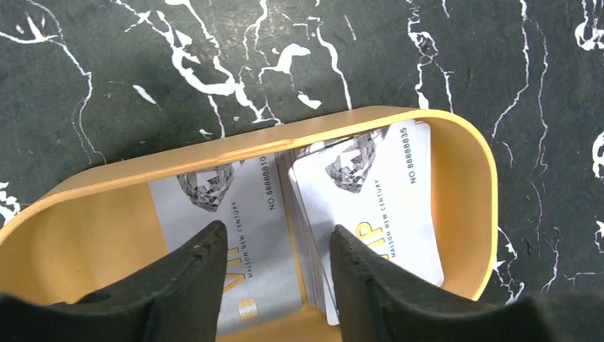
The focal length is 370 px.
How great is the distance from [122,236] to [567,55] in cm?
24.1

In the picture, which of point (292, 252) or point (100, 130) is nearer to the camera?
point (100, 130)

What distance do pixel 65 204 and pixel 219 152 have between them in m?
0.070

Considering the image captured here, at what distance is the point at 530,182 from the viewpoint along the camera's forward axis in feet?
0.710

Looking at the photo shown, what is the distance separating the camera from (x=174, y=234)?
0.504ft

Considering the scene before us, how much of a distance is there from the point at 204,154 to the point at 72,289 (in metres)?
0.086

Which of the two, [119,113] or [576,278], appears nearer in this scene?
[119,113]

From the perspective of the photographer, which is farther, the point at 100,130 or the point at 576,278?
the point at 576,278

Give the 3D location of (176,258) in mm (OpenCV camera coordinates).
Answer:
(-35, 24, 99)

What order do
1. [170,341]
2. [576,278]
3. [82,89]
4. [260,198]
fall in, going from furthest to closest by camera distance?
[576,278] > [260,198] > [82,89] > [170,341]

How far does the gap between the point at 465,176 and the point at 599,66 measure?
0.124m

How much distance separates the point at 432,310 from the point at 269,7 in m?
0.131

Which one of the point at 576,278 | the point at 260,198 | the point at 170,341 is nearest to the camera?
the point at 170,341

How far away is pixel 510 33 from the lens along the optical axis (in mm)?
189

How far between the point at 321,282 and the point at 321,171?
5.2 centimetres

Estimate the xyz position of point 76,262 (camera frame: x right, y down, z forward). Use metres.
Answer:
(-0.093, 0.038, 0.144)

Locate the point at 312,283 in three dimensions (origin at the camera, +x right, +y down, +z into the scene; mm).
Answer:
(5, 55, 176)

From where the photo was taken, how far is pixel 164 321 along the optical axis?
71 millimetres

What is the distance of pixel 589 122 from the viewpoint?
0.219m

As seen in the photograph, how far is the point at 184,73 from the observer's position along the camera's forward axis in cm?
14.6

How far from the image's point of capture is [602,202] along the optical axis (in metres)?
0.239

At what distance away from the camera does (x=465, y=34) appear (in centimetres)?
18.1

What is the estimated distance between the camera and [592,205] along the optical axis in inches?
9.32
